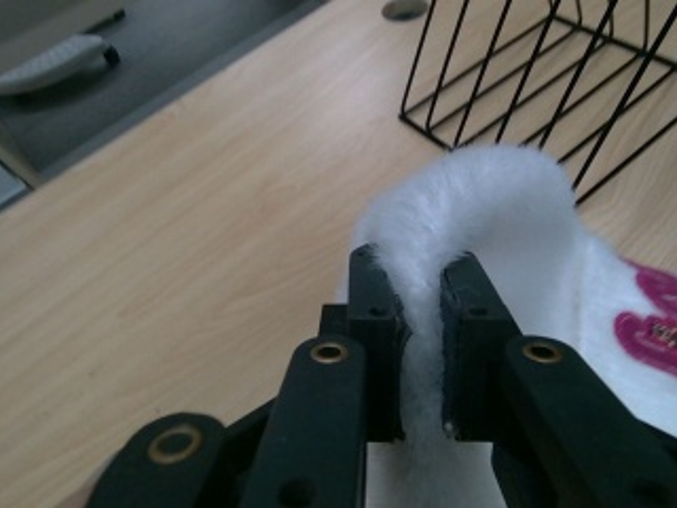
Input: Find the difference in distance from the camera, point 223,263 versus point 413,246.
Output: 22.8 cm
Input: Estimate the camera's range to point 3,106.
Output: 169.8 cm
Input: which is deeper point 17,183 or point 77,244
Output: point 17,183
